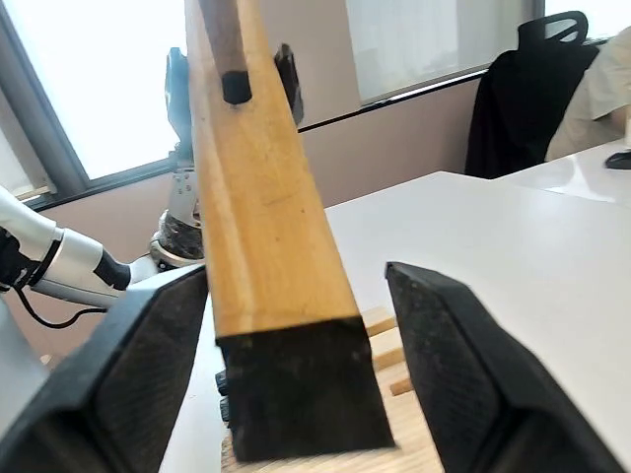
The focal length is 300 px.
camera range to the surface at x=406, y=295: 3.3 in
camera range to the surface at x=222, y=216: 4.0 in
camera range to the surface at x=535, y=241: 18.7 in
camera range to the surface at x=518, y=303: 14.7 in
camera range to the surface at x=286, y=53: 6.6 in
